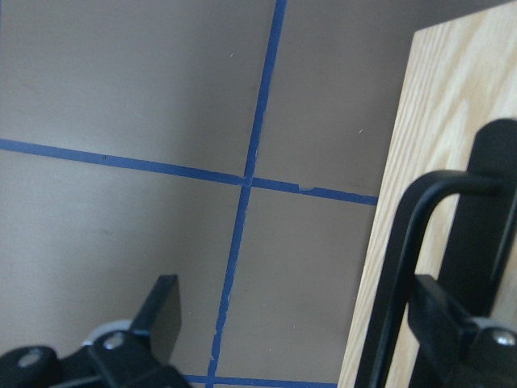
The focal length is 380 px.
**The bar seen at x=404, y=266 is on the left or the right of the end effector?**
Right!

**Depth reading at the bar seen at x=404, y=266, in m? Roughly is fine.**
Roughly 0.13 m from the viewpoint.

**In the picture from the camera on the wrist, what's the up/down difference between the bar seen at x=404, y=266 and the gripper's direction line, in m? Roughly is fine.**
You need 0.02 m up.

